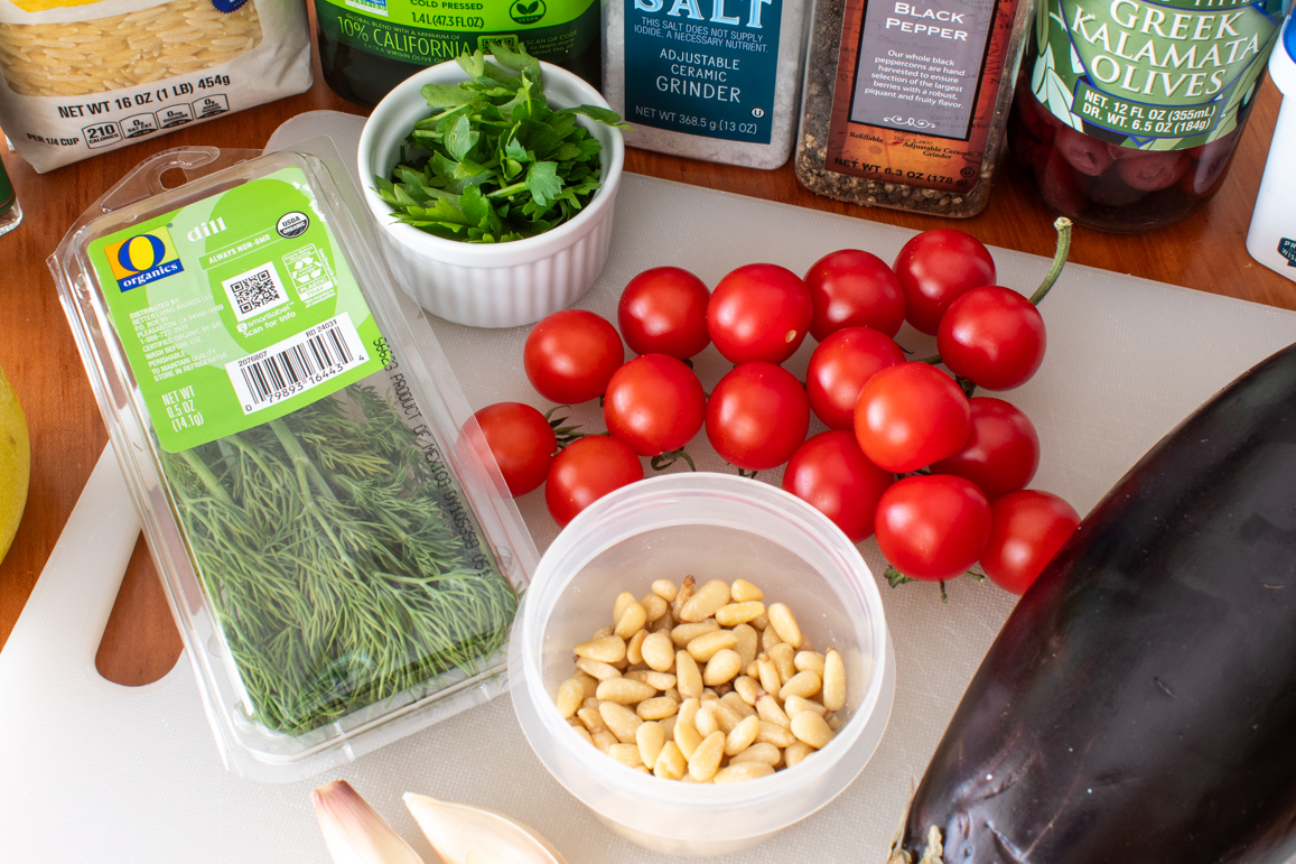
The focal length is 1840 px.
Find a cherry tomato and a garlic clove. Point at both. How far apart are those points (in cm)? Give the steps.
Cherry tomato: at (933, 526), depth: about 41.5 cm
Garlic clove: at (378, 858), depth: about 39.5 cm
Gap across the image: about 14.1 cm
Depth gap = 41.5 - 39.5 = 2.0 cm
Total distance = sqrt(gap across the image^2 + depth gap^2) = sqrt(14.1^2 + 2.0^2) = 14.2 cm
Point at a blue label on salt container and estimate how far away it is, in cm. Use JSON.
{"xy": [704, 20], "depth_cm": 47.8}
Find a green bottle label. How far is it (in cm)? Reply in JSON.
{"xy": [1161, 29], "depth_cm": 43.4}
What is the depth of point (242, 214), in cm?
46.1
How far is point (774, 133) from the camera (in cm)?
50.7
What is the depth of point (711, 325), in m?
0.46
